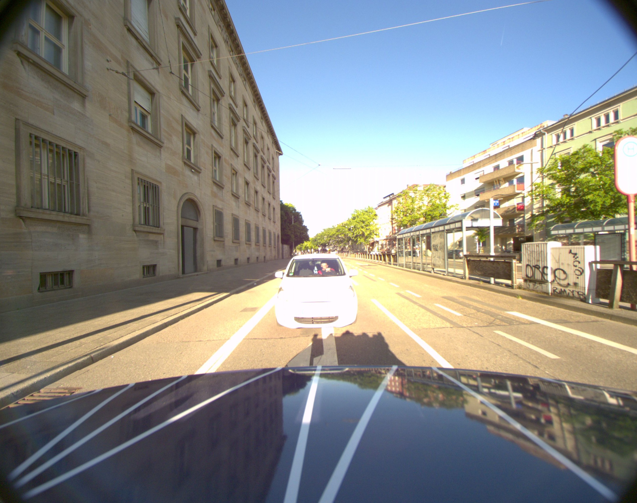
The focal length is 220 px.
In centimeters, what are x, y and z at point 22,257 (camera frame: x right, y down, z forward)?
(-742, 9, 558)

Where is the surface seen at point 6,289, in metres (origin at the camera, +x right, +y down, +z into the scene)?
(-7.41, 0.84, 5.29)

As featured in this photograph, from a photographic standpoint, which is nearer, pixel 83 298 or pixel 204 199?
pixel 83 298

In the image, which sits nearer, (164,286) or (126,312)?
(126,312)

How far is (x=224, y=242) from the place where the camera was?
17.2 meters

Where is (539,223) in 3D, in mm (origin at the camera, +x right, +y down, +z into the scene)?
(28005, -3927, 28525)

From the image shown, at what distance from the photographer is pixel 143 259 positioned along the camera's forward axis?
30.7 feet

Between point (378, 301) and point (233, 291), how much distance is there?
19.2 ft

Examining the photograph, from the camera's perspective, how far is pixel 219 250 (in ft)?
53.9

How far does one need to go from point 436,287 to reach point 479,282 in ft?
6.22

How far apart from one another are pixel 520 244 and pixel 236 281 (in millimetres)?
42022

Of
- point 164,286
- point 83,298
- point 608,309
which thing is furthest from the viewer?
point 164,286

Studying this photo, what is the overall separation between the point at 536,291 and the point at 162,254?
14.2 meters

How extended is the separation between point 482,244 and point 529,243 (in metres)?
10.2

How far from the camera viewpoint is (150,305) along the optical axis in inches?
267

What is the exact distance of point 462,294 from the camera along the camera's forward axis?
770cm

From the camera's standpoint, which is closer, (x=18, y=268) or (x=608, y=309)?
(x=608, y=309)

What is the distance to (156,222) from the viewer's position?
10.1m

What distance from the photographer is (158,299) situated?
7.64 metres

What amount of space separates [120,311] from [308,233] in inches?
2553

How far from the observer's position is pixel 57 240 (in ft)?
20.8

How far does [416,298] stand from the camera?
292 inches

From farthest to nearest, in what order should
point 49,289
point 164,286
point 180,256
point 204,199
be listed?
1. point 204,199
2. point 180,256
3. point 164,286
4. point 49,289
